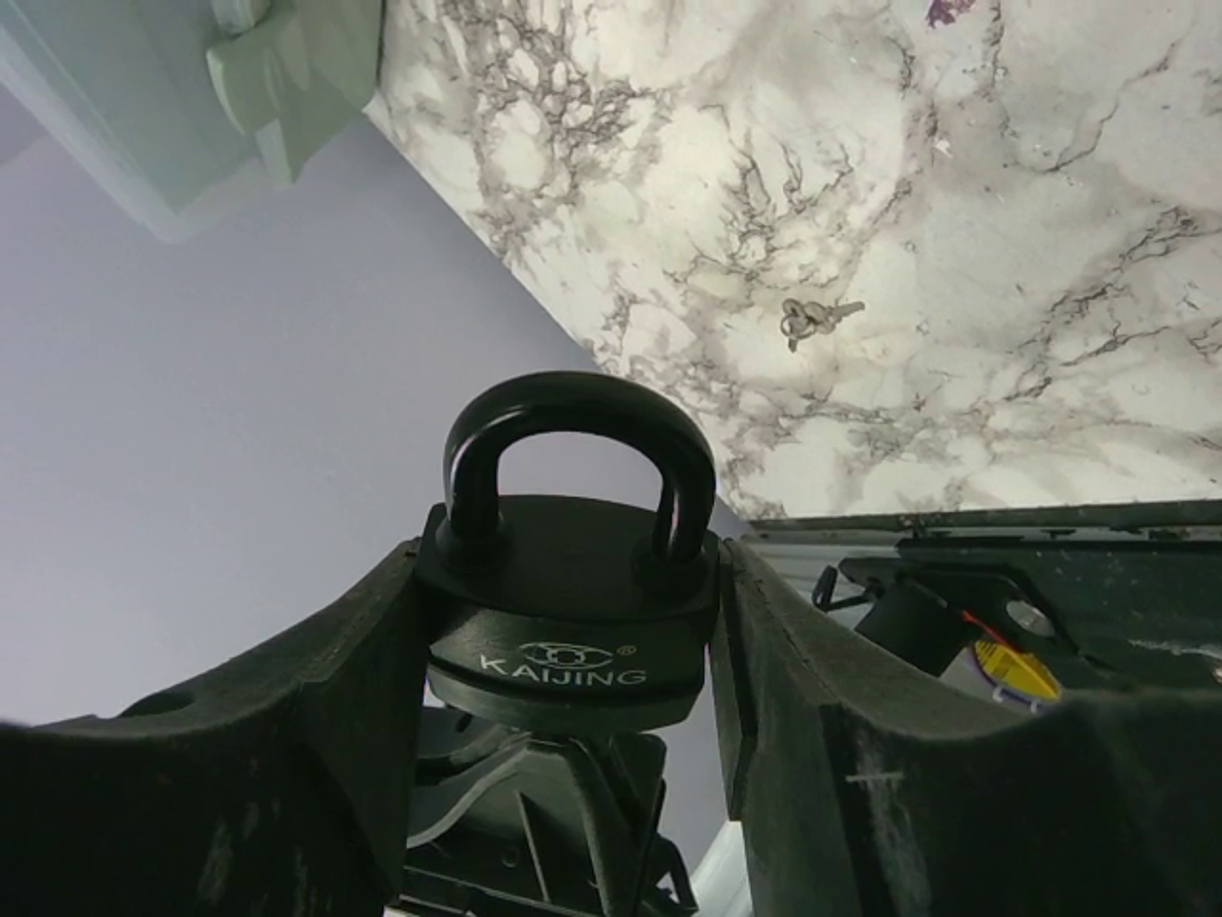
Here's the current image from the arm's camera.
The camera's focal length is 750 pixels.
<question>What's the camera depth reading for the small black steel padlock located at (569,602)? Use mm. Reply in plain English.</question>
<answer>About 123mm.</answer>
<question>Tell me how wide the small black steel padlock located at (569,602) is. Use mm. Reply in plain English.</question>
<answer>Close to 52mm.</answer>
